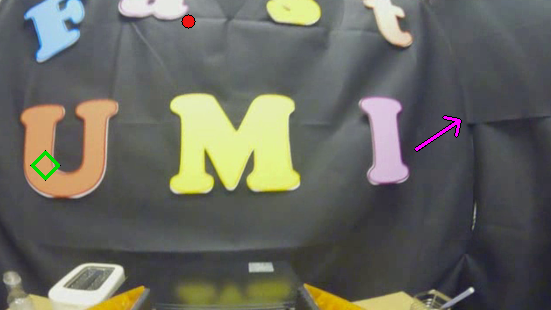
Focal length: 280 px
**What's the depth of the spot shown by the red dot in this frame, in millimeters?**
762

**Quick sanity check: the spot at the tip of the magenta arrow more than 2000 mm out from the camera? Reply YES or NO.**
NO

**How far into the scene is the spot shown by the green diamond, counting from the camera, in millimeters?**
590

